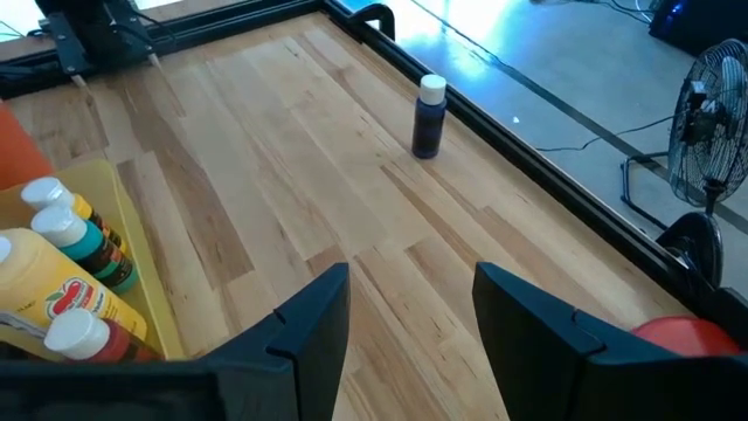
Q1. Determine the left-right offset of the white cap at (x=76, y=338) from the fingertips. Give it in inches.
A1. Approximately 7.8in left.

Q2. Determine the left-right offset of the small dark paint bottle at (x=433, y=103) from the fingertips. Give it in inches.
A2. Approximately 1.7in right.

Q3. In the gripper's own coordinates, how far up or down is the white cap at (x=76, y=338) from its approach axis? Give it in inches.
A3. It's 3.9in down in the gripper's frame.

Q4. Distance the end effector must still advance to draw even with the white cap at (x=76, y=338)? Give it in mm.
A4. 91mm more.

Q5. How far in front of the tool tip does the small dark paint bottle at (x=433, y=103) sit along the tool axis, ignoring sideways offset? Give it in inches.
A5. 12.8in along the approach axis.

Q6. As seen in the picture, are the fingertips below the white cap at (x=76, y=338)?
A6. No.

